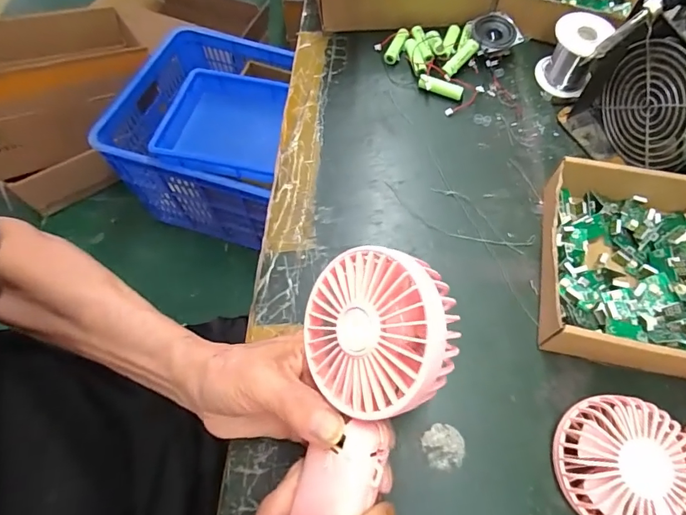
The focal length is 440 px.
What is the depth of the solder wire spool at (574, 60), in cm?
49.6
